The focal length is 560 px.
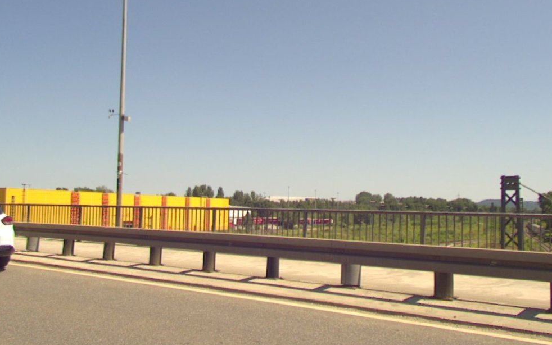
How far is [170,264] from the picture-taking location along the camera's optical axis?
34.1 ft

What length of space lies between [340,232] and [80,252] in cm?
605

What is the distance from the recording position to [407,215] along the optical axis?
10175mm

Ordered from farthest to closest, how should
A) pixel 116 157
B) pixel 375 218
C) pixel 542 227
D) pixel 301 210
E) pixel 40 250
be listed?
pixel 116 157 → pixel 40 250 → pixel 301 210 → pixel 375 218 → pixel 542 227

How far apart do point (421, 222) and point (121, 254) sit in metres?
6.60

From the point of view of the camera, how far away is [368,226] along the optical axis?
10.7m

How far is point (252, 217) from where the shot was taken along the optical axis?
1224cm

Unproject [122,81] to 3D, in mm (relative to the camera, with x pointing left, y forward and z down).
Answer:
(4240, 15372, -2439)

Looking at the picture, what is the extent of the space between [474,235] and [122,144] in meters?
9.62

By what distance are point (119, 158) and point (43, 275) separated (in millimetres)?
6019

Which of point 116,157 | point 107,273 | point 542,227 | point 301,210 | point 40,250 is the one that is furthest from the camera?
point 116,157

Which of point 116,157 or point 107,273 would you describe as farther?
point 116,157

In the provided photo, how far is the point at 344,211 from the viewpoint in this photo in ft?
35.9

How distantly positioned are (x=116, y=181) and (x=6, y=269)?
5.50 meters

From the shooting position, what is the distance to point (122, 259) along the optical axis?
11.3 m

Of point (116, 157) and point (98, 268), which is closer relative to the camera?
point (98, 268)

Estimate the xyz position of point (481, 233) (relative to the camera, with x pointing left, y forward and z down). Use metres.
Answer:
(-3.43, 9.50, 0.99)

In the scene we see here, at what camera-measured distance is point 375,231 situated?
34.8 ft

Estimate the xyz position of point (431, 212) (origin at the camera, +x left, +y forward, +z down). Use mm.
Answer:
(-2746, 9985, 674)

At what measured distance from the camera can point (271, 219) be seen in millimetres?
11852

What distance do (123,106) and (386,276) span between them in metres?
9.48

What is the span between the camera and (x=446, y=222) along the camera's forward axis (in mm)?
9638

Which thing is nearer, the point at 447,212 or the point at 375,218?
the point at 447,212
